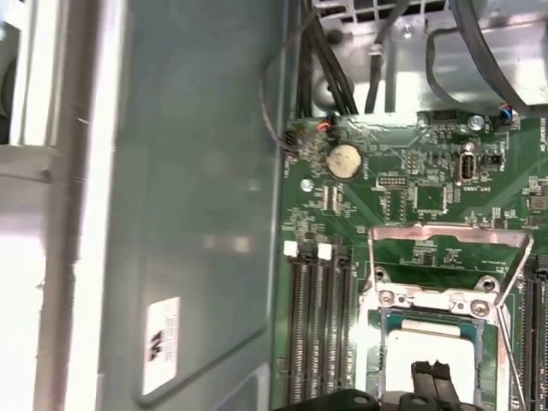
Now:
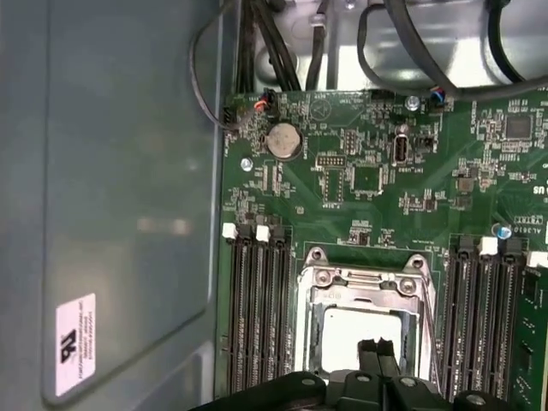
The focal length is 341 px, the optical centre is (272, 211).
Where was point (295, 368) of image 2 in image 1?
hidden
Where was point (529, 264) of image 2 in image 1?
out of view
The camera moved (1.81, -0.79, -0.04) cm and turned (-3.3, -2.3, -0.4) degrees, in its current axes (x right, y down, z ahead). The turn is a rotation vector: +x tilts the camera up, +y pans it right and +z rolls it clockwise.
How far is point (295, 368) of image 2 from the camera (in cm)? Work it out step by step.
In image 1: hidden, so can't triangulate
Estimated depth ≈ 20.0 cm
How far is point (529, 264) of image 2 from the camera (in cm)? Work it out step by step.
In image 1: out of view, so can't triangulate
Estimated depth ≈ 15.4 cm
